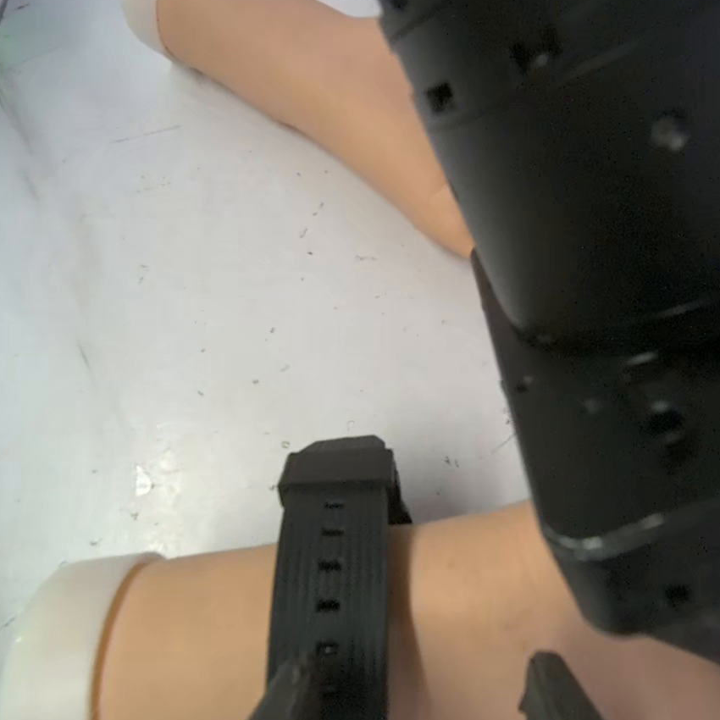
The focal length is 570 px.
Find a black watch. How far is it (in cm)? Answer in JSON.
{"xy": [340, 477], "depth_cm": 12.3}
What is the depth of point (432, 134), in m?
0.077
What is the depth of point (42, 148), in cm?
23.6
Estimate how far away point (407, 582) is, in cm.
11.5
